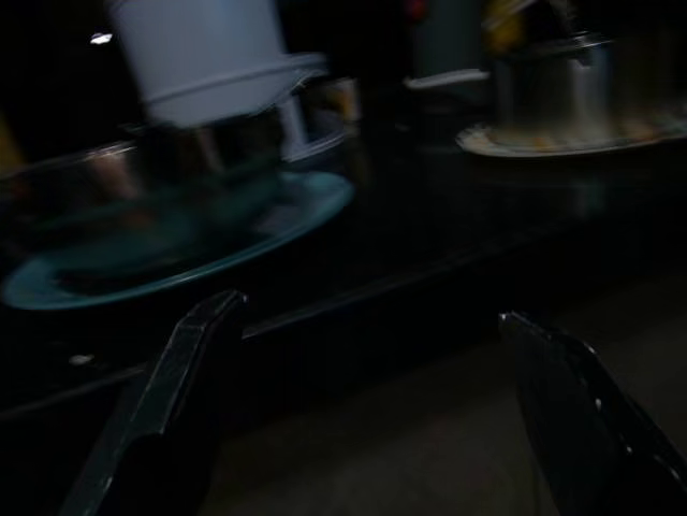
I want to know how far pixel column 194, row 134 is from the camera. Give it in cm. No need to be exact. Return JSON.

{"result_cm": 21}

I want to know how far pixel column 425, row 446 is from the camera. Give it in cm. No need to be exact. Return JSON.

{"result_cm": 26}

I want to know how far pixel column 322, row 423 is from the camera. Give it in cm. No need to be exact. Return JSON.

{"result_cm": 23}

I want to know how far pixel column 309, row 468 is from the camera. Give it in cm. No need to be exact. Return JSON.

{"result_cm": 24}

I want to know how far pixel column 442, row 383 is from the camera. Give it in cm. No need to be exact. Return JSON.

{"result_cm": 25}

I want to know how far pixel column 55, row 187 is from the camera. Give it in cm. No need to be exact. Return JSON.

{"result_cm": 20}

